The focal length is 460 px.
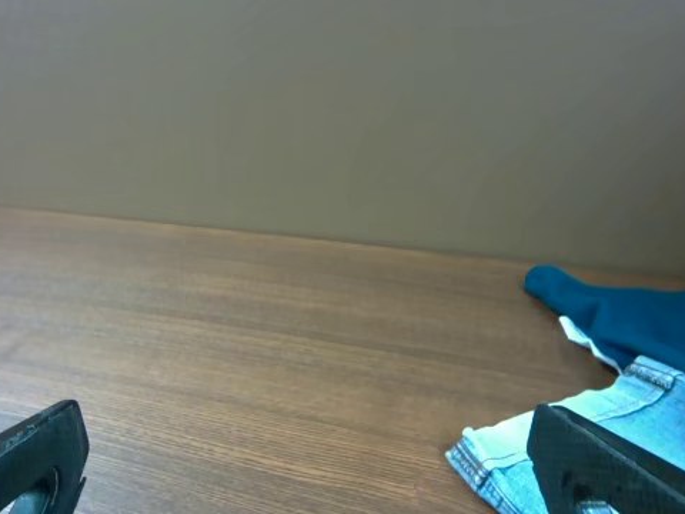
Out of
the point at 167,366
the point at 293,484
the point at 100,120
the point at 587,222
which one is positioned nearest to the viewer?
the point at 293,484

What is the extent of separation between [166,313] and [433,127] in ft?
1.17

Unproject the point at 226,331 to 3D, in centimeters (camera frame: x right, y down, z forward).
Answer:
(-11.2, 7.2, 44.0)

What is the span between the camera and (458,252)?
1.977 ft

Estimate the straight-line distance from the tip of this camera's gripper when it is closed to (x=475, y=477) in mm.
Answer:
245

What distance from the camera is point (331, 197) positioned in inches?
23.68

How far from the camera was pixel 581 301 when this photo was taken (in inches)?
18.37

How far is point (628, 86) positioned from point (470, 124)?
0.514 feet

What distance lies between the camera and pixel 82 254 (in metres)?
0.58

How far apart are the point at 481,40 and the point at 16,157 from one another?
0.67 meters

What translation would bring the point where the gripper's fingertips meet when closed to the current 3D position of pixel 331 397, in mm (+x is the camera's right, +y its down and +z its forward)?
(-4, 77, 274)

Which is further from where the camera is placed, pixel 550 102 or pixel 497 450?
pixel 550 102

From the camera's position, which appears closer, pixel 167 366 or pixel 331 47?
pixel 167 366

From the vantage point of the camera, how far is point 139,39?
552mm

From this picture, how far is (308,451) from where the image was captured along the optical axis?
320mm

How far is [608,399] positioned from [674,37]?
35.4 centimetres

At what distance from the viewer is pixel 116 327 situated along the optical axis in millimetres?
439

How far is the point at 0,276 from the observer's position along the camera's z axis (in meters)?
0.52

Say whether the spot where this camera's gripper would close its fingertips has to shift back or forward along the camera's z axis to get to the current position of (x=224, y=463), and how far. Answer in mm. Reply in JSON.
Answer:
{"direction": "forward", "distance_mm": 212}

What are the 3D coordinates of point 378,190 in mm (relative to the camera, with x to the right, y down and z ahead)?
(45, -83, 585)

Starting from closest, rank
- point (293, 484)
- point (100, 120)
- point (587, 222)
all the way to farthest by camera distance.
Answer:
point (293, 484) < point (587, 222) < point (100, 120)

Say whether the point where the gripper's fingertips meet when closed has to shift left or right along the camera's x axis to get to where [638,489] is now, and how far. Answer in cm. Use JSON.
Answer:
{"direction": "right", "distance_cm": 4.8}

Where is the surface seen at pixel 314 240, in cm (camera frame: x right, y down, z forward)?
(-3.9, -2.3, 63.9)

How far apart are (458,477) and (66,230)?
2.009ft

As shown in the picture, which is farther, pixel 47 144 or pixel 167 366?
pixel 47 144

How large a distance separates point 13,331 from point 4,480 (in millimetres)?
445

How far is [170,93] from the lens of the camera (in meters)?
0.58
